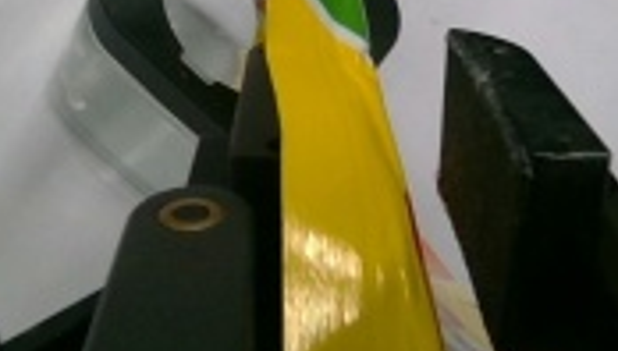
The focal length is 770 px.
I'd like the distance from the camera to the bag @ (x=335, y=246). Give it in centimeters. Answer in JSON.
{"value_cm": 8.1}

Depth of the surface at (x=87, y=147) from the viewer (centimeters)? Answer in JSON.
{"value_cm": 25.9}

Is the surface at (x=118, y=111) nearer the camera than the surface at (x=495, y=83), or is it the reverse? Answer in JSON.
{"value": "surface at (x=495, y=83)"}

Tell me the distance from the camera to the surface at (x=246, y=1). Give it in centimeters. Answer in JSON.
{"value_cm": 30.0}

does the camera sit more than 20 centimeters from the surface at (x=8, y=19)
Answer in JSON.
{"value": true}

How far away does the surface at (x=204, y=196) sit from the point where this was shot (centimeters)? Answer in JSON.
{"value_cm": 8.0}

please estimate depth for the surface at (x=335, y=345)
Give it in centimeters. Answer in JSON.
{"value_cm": 7.4}

